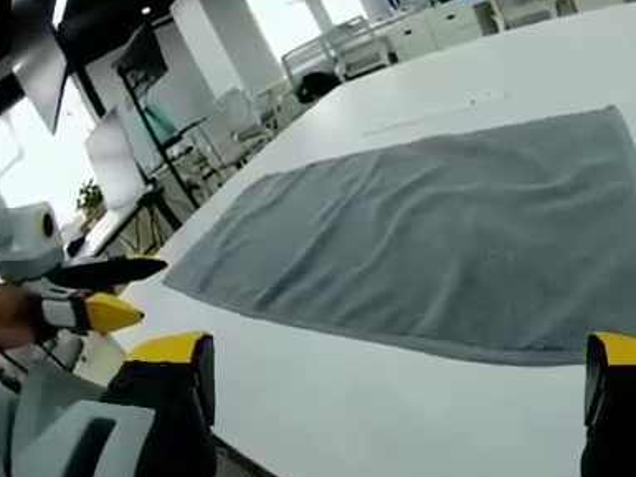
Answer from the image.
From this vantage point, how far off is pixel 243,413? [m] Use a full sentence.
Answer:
In camera coordinates, pixel 243,413 has a depth of 0.286 m.
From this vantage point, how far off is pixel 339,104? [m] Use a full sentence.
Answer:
In camera coordinates, pixel 339,104 has a depth of 1.031 m.
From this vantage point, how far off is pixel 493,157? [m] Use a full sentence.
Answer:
In camera coordinates, pixel 493,157 has a depth of 0.371 m.
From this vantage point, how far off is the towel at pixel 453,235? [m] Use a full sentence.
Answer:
In camera coordinates, the towel at pixel 453,235 has a depth of 0.315 m.
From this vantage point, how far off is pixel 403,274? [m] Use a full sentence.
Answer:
In camera coordinates, pixel 403,274 has a depth of 0.314 m.
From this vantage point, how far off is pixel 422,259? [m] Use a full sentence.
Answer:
In camera coordinates, pixel 422,259 has a depth of 0.315 m.
